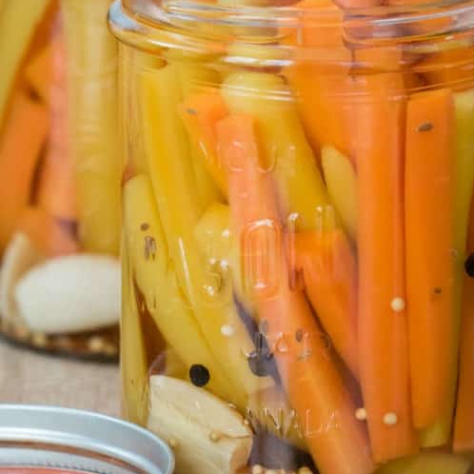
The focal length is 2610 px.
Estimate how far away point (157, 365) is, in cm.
53.5
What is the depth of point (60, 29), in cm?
61.3
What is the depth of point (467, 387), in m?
0.533
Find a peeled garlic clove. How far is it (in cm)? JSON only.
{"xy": [198, 430], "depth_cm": 52.8}
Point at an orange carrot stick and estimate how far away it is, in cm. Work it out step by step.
Position in the image: (382, 266)
Edge pixels: (379, 73), (387, 458)
Apparent size = sqrt((387 - 379)^2 + (458 - 73)^2) = 385 px
Real size ≈ 7.6 cm
Distance = focal length * real size / apparent size = 2610 * 7.6 / 385 = 51.5 cm
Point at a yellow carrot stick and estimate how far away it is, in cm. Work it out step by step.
Position in the image: (183, 238)
Edge pixels: (145, 72), (244, 410)
Apparent size = sqrt((244 - 145)^2 + (410 - 72)^2) = 352 px
Real size ≈ 7.1 cm
Distance = focal length * real size / apparent size = 2610 * 7.1 / 352 = 52.6 cm
